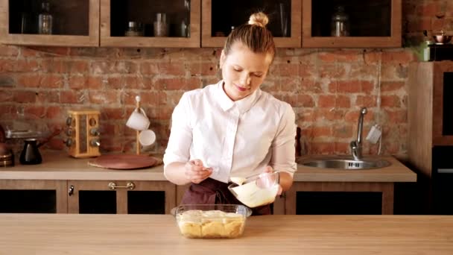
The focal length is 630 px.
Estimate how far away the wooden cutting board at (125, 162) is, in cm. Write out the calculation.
Opposite edges: (88, 161), (161, 161)
Real size ≈ 38.9 cm
Apparent size = 161 - 88 = 73 px
Depth = focal length × real size / apparent size = 630 × 38.9 / 73 = 335.7 cm
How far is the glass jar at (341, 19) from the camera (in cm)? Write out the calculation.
Opposite edges: (340, 5), (340, 36)
Real size ≈ 17.1 cm
Apparent size = 36 - 5 = 31 px
Depth = focal length × real size / apparent size = 630 × 17.1 / 31 = 347.5 cm
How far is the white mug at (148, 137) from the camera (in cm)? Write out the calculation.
Opposite edges: (138, 137), (156, 137)
Real size ≈ 10.4 cm
Apparent size = 156 - 138 = 18 px
Depth = focal length × real size / apparent size = 630 × 10.4 / 18 = 364.0 cm
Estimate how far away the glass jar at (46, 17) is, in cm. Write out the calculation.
Opposite edges: (45, 1), (45, 34)
Real size ≈ 18.4 cm
Apparent size = 34 - 1 = 33 px
Depth = focal length × real size / apparent size = 630 × 18.4 / 33 = 351.3 cm
